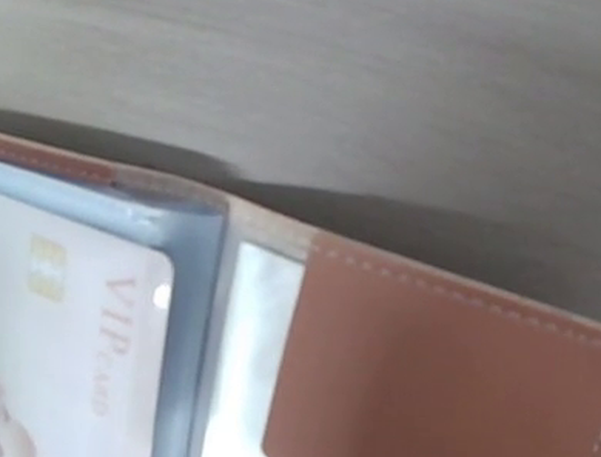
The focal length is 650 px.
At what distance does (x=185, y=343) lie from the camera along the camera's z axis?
0.114m

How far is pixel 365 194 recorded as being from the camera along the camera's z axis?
0.111 metres

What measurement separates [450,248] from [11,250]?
0.277ft

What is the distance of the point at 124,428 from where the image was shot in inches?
4.74

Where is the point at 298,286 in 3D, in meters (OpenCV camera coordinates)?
(0.000, 0.010, 0.111)

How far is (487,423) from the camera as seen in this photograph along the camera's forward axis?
101mm

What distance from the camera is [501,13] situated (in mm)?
98

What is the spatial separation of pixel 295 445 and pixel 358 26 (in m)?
0.074

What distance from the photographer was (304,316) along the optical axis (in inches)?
4.27

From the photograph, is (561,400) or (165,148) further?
(165,148)

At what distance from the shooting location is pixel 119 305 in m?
0.115

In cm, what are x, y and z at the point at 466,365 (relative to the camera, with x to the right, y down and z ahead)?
(2.6, 2.2, 10.1)

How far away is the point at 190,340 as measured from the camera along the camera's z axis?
11.4cm

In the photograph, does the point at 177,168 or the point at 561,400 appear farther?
the point at 177,168

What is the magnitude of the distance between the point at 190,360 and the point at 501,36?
0.255 feet

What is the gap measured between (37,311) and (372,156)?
0.072 metres

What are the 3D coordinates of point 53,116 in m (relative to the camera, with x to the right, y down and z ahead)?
(-0.051, -0.023, 0.126)

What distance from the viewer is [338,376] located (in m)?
0.108

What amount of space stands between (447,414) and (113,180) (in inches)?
2.94

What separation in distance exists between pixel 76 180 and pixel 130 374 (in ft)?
0.124
